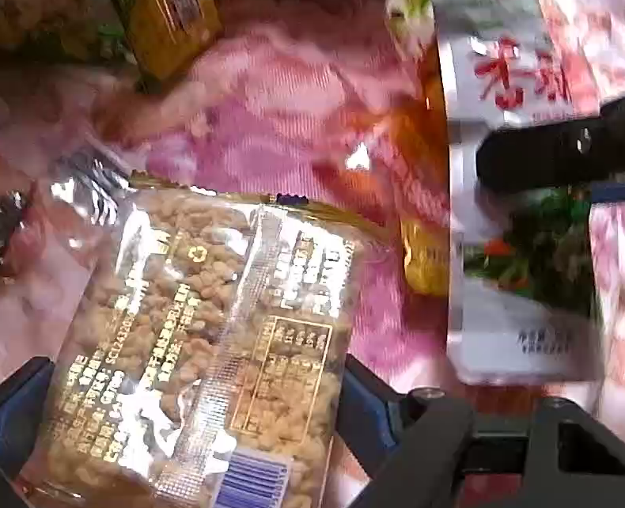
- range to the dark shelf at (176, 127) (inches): No dark shelf in view.
